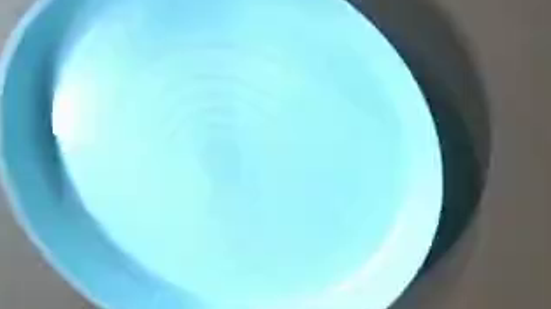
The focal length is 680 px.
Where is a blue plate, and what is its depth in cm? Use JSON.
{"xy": [218, 157], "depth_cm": 29.8}
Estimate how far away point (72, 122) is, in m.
0.300
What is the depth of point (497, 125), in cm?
27.7
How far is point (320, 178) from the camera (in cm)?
29.5
